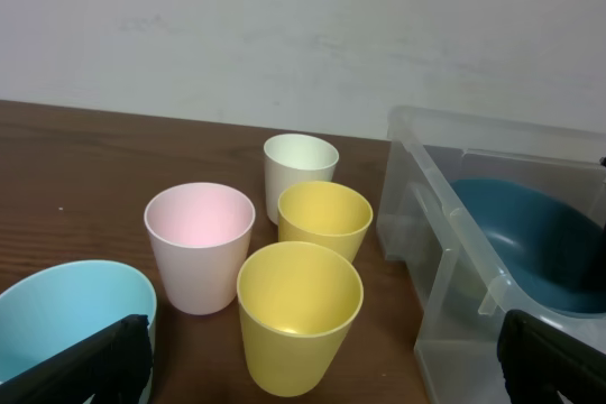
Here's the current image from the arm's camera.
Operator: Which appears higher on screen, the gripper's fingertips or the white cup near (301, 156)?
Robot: In the image, the white cup near (301, 156) appears higher than the gripper's fingertips.
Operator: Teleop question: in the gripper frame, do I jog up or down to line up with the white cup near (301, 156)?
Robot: It's down in the gripper's frame.
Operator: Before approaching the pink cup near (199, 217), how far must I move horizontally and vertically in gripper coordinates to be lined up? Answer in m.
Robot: Aligning the claw with the pink cup near (199, 217) in the gripper frame takes 0.096 meters to the left and 0.068 meters down.
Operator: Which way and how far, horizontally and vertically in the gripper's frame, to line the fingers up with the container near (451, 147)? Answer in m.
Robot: Move the gripper 0.143 meters to the right and 0.046 meters down.
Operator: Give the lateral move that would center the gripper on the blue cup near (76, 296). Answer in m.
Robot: Maybe 0.138 meters to the left.
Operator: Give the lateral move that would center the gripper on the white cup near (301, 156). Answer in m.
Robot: Maybe 0.018 meters to the left.
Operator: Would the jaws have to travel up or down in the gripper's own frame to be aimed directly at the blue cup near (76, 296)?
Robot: In the tool frame, pointing straight at the blue cup near (76, 296) requires the gripper to move down.
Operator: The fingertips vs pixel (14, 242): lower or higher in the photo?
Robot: The fingertips are lower in the photo.
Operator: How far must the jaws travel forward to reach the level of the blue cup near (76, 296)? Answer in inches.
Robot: Approximately 3.6 inches.
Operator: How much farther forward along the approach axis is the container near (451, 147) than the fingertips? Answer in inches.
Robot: Approx. 12.0 inches.
